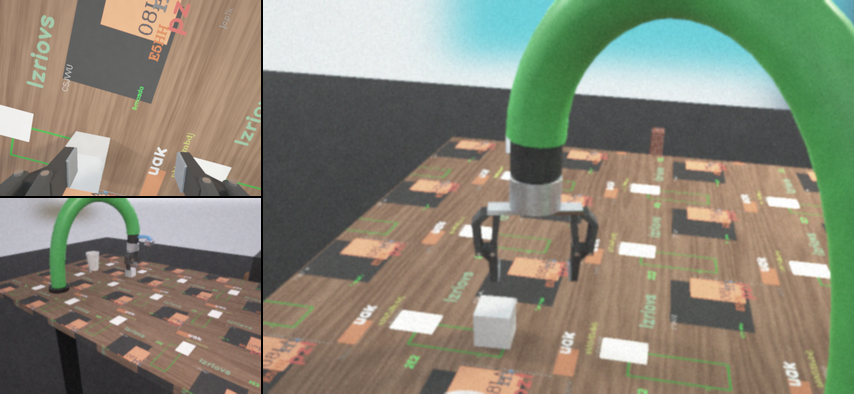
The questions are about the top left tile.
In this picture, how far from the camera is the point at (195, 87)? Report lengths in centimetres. About 18.1 centimetres
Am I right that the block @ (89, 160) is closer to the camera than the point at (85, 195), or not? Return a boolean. True
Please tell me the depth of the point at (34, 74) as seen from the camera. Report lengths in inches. About 7.0 inches
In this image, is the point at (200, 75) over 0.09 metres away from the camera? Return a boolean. True
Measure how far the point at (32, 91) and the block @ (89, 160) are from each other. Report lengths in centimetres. About 9.7 centimetres
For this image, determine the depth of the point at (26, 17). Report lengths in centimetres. About 16.4 centimetres
